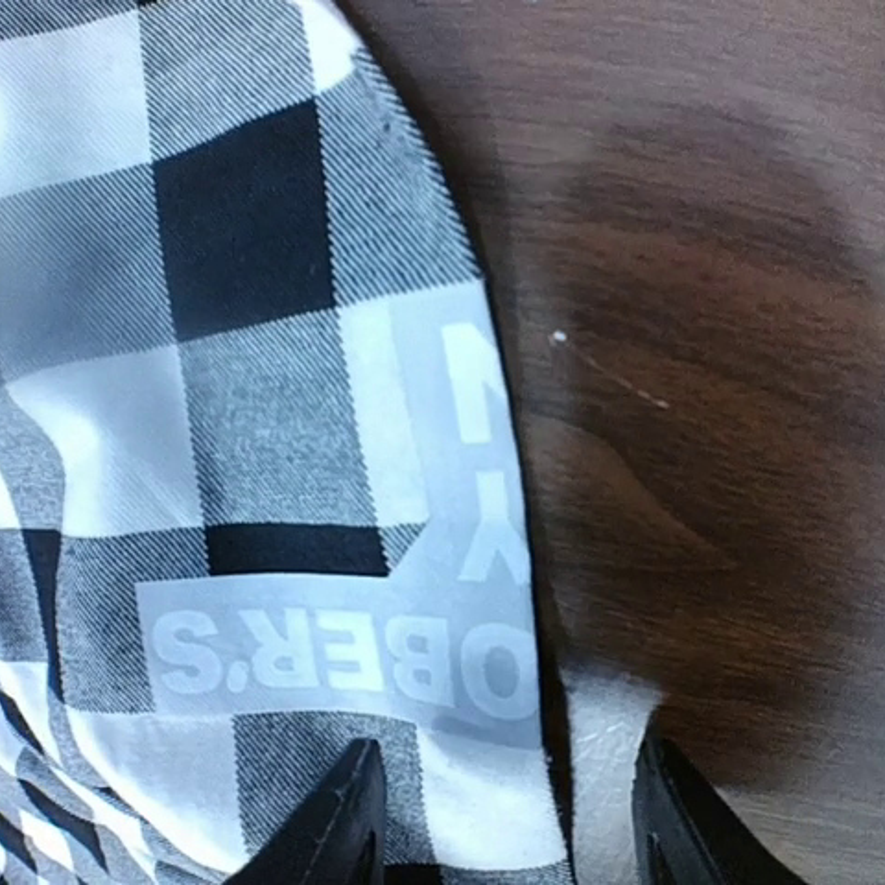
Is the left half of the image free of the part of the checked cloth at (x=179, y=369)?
no
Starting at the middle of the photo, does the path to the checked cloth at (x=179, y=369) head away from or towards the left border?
towards
